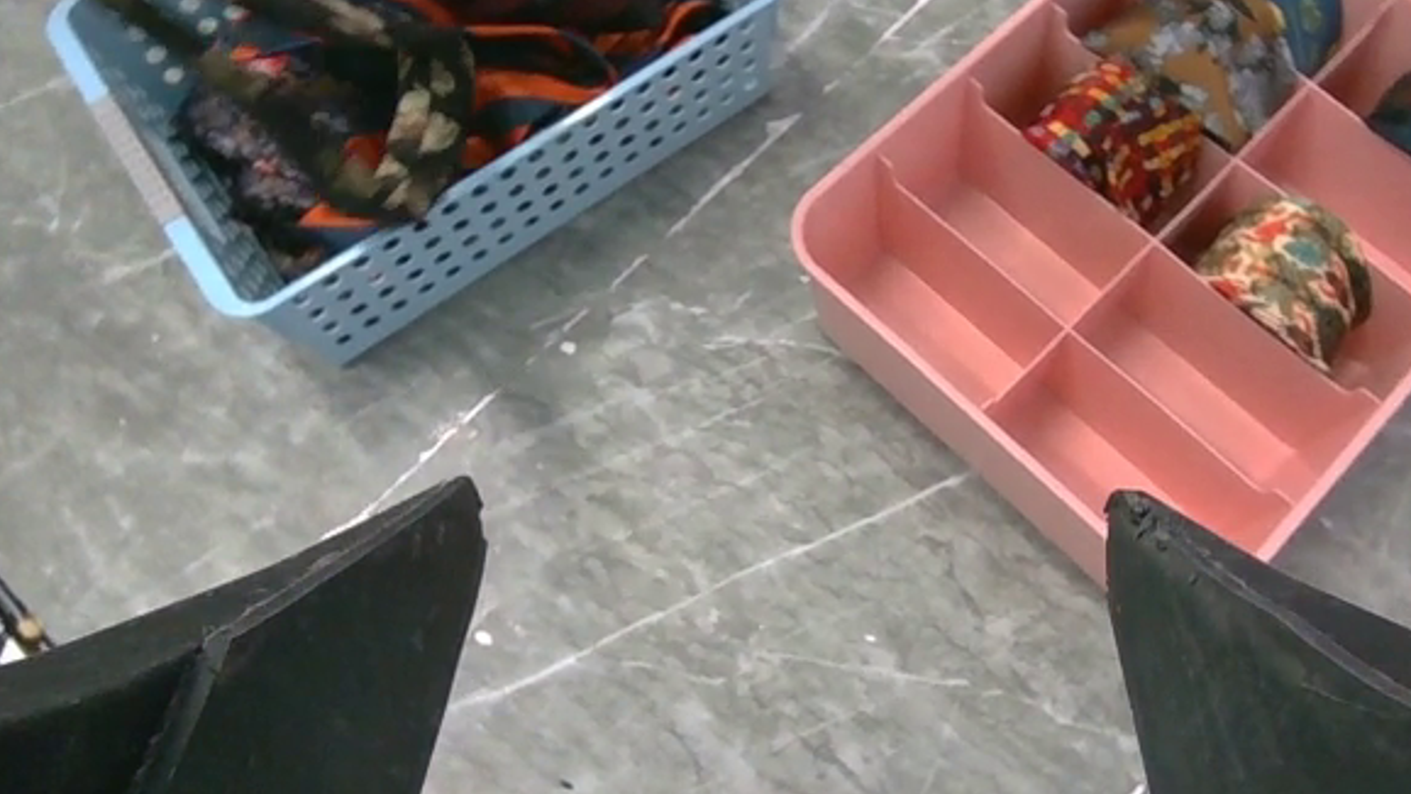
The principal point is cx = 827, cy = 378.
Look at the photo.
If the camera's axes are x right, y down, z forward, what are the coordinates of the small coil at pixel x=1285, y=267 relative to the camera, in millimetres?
(196, -47, 451)
